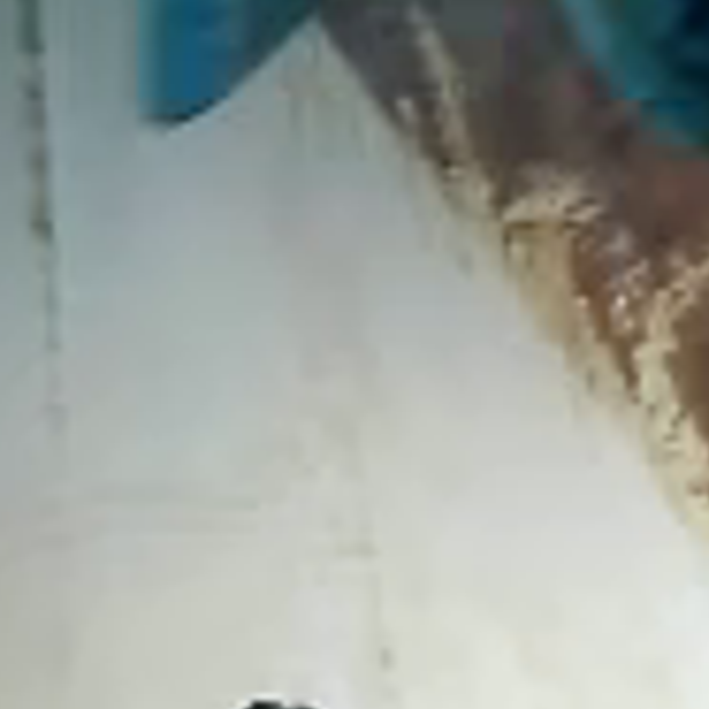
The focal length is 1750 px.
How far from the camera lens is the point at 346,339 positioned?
20.35 inches

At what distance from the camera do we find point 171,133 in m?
0.562

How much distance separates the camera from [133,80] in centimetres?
57.5

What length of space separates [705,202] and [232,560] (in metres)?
0.167

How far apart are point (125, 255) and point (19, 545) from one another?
3.85 inches

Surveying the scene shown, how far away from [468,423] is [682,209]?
0.085 metres

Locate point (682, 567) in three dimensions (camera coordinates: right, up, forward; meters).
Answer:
(0.087, -0.057, 0.465)

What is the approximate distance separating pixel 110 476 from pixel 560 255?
0.479 ft

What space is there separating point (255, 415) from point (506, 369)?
0.075 m

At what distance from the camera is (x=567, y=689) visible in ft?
1.501

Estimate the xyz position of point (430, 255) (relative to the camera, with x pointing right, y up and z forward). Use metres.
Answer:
(0.022, 0.029, 0.521)

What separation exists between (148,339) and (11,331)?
0.047m

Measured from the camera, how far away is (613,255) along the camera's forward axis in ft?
1.655

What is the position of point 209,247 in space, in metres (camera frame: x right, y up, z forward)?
(-0.045, 0.033, 0.542)

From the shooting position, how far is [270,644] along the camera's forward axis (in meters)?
0.482

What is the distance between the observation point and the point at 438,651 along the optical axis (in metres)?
0.470

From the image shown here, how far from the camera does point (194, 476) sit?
51.0 cm

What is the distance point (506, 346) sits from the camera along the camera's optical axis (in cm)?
50.3
